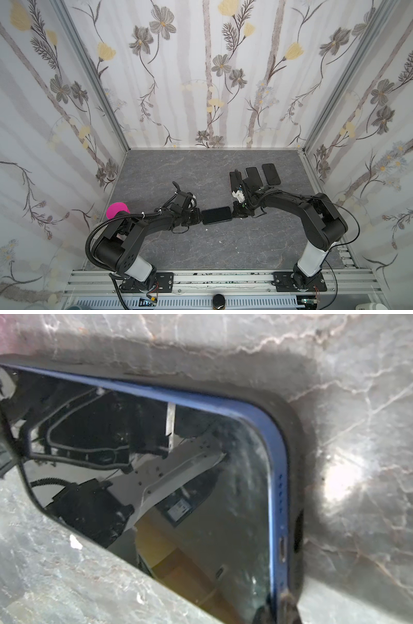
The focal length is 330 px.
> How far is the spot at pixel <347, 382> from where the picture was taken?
7.6 centimeters.
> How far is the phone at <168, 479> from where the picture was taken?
10.9 centimeters.
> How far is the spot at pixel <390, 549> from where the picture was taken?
8.4 centimeters.
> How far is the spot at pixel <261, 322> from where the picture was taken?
8.5 centimeters.
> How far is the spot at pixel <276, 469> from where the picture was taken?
8.1 centimeters.
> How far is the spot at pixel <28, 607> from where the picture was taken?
29.7 centimeters.
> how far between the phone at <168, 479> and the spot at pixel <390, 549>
6.7 centimeters.
